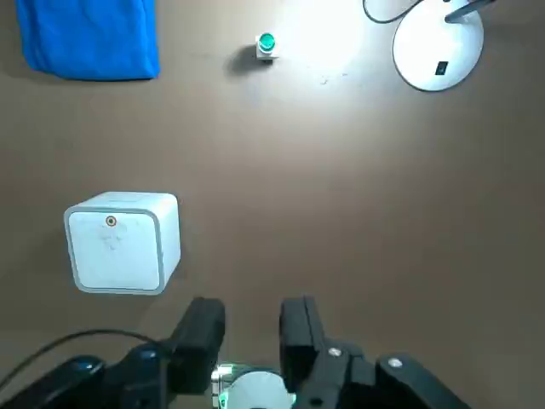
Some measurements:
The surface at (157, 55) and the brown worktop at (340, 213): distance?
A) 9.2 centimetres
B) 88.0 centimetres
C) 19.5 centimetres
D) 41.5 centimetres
D)
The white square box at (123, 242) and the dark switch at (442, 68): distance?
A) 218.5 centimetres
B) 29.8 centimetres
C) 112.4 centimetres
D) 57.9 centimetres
D)
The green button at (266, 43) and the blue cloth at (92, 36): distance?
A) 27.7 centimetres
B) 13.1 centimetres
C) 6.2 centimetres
A)
